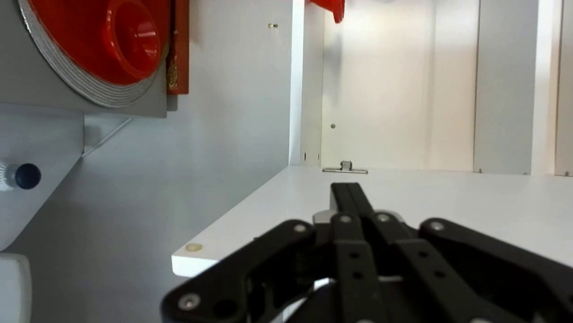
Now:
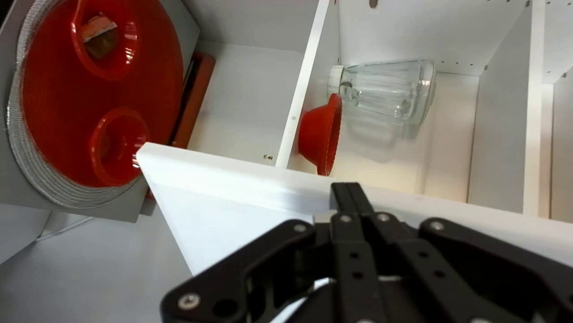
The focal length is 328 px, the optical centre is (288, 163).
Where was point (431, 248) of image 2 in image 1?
on the gripper
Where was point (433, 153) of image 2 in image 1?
out of view
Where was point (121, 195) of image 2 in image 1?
[147, 92]
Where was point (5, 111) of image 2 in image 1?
[20, 13]
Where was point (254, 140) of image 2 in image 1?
[255, 11]
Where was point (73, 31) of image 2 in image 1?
out of view
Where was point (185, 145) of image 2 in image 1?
[187, 33]
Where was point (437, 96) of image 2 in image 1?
out of view
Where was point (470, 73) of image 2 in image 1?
out of view
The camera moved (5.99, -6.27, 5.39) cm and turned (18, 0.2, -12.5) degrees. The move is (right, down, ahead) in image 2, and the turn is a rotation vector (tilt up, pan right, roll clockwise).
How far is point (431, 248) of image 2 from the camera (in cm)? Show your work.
In image 1: it moves with the camera, so can't triangulate
Estimated depth ≈ 10.1 cm
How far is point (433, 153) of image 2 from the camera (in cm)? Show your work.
In image 1: out of view, so can't triangulate
Estimated depth ≈ 77.5 cm
